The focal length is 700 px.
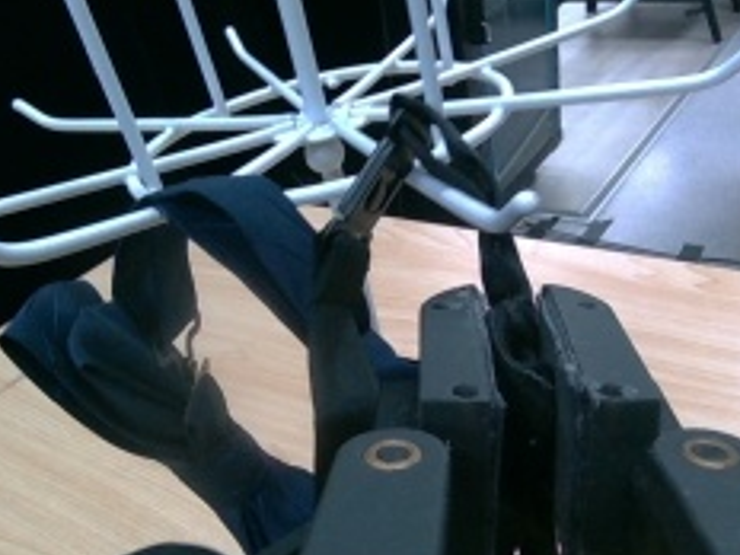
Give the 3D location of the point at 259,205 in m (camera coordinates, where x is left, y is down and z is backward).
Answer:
(0.020, -0.013, -0.131)

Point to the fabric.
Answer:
(202, 393)

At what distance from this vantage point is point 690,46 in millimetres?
2672

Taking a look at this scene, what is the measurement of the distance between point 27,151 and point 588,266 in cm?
95.8

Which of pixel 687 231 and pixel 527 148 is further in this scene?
pixel 527 148

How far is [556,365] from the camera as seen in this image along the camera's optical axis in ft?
0.285

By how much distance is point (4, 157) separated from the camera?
1.106m

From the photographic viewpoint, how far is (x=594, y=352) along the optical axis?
8.4 cm

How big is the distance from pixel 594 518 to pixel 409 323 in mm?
371

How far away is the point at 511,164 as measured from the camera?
1.742m

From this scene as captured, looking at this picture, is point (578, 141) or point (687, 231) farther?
point (578, 141)

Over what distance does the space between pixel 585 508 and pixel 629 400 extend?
0.014 m

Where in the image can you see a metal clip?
(368, 199)

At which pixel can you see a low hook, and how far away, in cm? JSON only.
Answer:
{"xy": [483, 208], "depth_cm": 11.6}

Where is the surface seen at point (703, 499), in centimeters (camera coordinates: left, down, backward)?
(-3.1, 2.1, -6.0)

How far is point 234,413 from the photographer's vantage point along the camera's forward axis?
1.334 feet

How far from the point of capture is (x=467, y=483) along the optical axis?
7.8cm

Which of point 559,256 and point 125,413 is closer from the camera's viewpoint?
point 125,413

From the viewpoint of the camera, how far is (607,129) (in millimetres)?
2157

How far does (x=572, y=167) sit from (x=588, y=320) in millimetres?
1994
